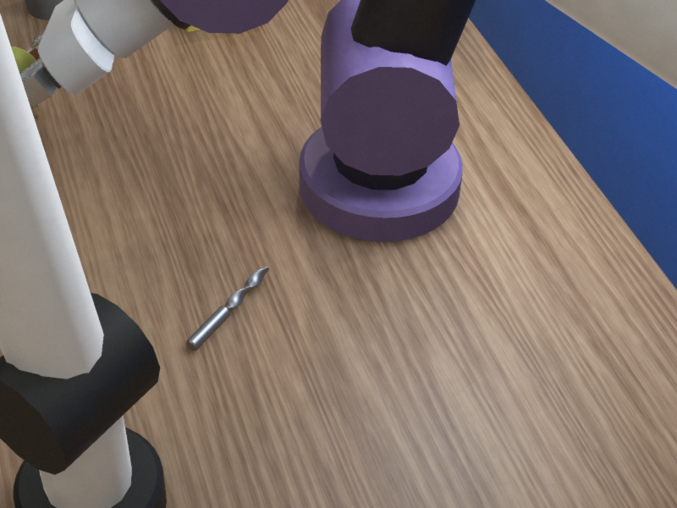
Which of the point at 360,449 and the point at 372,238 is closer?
the point at 360,449

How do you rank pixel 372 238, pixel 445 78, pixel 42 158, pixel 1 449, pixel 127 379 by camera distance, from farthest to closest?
pixel 372 238 > pixel 445 78 > pixel 1 449 > pixel 127 379 > pixel 42 158

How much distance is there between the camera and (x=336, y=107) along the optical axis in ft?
2.87

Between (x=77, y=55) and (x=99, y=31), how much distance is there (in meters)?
0.04

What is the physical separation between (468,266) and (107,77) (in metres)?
0.41

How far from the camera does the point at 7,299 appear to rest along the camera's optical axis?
1.966 feet

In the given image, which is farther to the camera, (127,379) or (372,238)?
(372,238)

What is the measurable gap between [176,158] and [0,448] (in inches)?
13.00

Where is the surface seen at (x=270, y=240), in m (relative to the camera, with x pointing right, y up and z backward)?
(-0.057, 0.012, -0.960)

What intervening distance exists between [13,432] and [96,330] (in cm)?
8.0

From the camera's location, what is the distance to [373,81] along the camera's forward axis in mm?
858

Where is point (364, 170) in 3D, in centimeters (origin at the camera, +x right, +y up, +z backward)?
(2.1, 6.6, -91.9)

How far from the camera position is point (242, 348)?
874 mm

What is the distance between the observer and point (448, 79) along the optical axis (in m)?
0.88

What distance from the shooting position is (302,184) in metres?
0.98

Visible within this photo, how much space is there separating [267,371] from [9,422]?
0.797 feet

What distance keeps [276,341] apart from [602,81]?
0.50 meters

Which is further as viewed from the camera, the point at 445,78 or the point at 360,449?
the point at 445,78

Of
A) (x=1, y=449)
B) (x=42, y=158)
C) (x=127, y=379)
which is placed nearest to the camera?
(x=42, y=158)

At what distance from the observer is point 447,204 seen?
963 millimetres

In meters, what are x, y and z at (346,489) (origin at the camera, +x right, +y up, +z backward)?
(0.005, -0.161, -0.787)

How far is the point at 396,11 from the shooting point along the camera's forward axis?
843mm

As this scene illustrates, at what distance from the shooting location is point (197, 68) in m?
1.13
